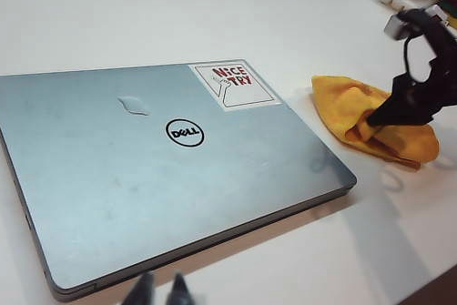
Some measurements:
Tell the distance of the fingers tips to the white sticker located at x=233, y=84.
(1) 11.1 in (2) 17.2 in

2

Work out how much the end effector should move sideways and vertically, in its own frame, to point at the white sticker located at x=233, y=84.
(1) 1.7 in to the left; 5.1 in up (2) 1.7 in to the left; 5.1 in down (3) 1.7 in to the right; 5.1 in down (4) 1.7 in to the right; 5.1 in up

3

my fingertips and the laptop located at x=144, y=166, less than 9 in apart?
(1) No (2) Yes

1

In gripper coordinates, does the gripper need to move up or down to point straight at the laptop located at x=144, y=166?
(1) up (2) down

2

